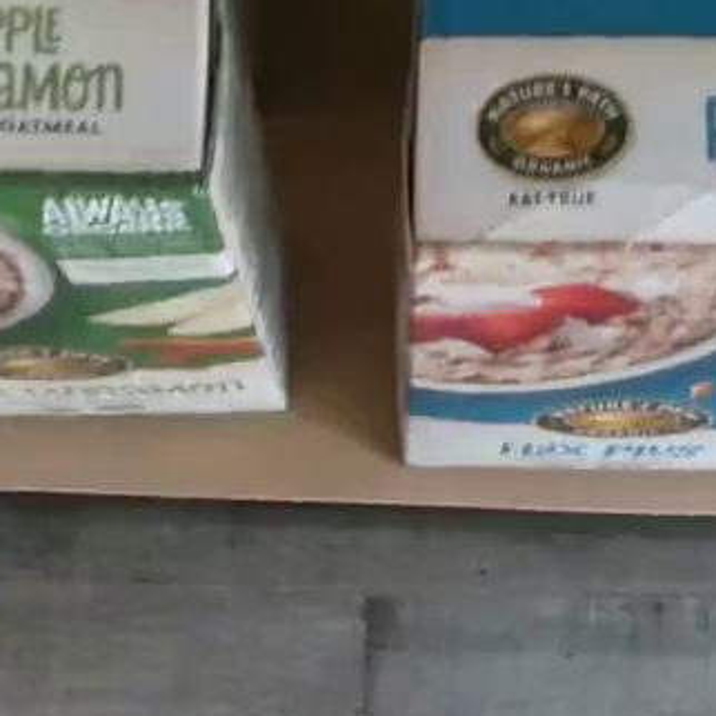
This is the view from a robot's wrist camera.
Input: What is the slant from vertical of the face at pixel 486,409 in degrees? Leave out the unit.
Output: 7
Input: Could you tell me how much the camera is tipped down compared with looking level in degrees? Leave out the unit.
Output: 79
